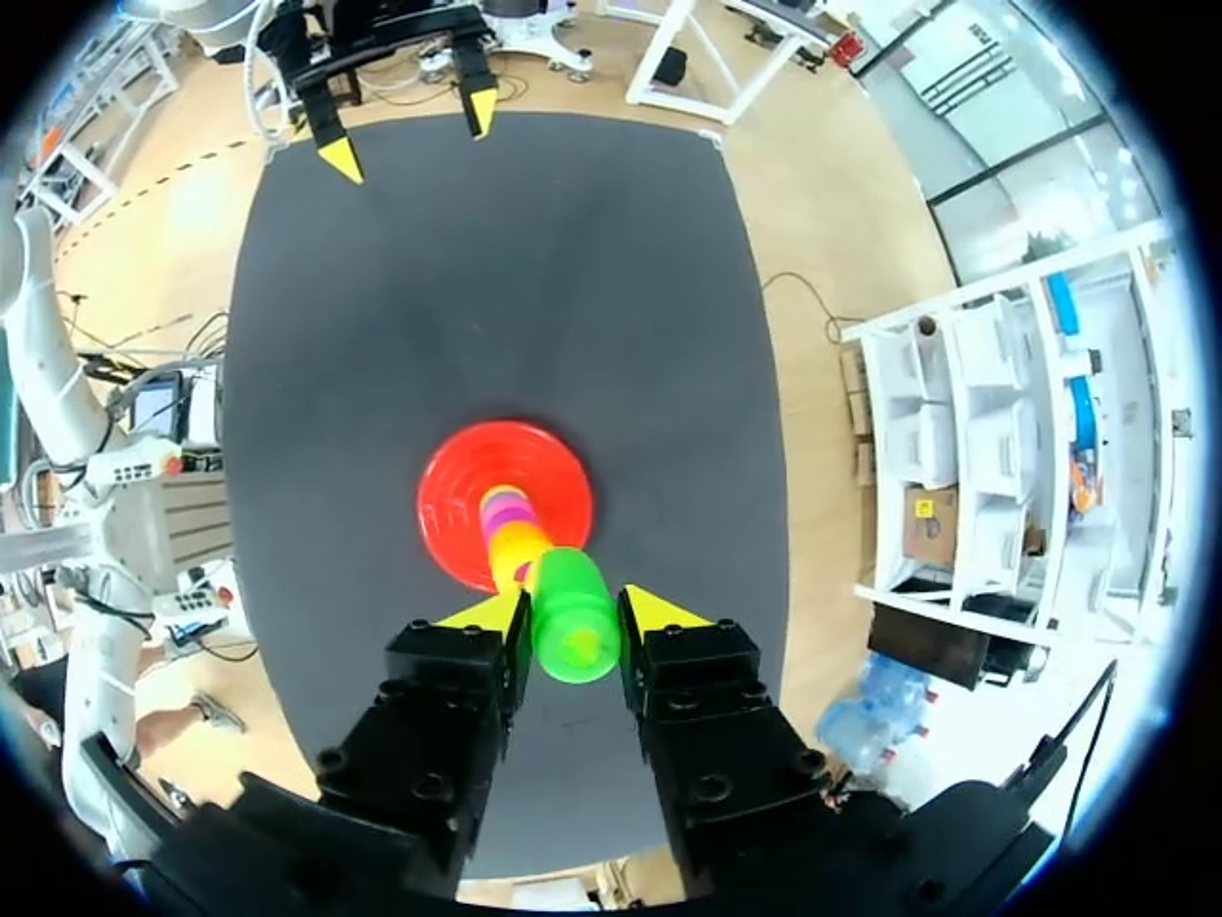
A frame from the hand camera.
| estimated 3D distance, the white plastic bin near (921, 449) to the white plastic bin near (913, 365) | 12.3 inches. |
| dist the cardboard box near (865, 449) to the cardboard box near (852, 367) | 13.2 inches. |
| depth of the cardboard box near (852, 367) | 53.3 inches. |
